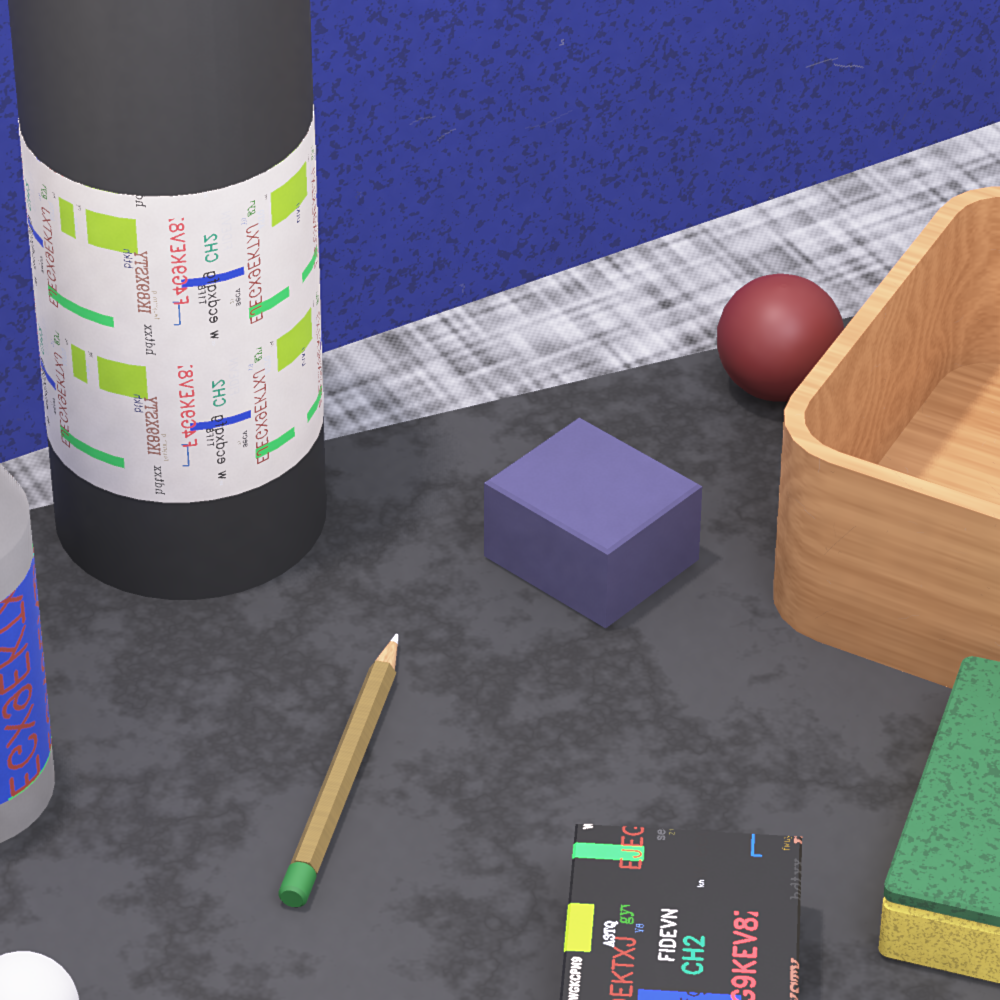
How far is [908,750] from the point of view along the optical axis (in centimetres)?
117.4

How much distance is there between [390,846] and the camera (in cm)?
114.1

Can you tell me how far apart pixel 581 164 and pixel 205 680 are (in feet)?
2.122

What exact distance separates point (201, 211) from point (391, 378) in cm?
19.4

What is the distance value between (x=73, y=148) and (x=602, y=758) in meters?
0.241

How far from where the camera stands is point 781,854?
3.606ft

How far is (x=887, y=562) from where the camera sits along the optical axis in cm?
117.8

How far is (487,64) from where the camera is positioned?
1.730 meters

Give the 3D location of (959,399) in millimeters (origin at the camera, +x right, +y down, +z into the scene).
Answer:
(154, -34, 1302)

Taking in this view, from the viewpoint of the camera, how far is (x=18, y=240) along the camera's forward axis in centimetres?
165.0

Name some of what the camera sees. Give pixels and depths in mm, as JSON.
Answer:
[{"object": "block", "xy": [592, 521], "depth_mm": 1206}]

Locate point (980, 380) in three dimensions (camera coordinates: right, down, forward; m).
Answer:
(0.162, -0.040, 1.310)

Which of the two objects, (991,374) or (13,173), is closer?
(991,374)

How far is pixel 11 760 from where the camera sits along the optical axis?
44.34 inches

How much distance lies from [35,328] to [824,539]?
58.7 cm

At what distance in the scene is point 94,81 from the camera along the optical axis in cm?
110.6

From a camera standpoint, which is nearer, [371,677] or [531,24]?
[371,677]

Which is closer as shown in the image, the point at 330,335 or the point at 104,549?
the point at 104,549
